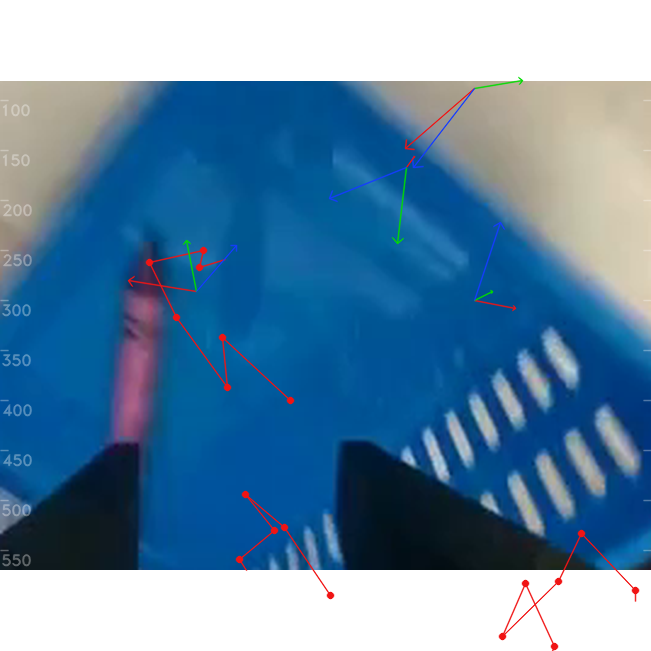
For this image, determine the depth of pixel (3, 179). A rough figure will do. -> approx. 16cm
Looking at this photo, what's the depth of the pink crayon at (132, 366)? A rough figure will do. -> approx. 18cm
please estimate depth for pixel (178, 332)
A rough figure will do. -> approx. 18cm
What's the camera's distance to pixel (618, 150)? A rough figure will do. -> approx. 17cm
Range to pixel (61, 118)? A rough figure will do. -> approx. 16cm
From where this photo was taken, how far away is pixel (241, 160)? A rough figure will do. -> approx. 16cm
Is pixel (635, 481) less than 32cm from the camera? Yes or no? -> yes
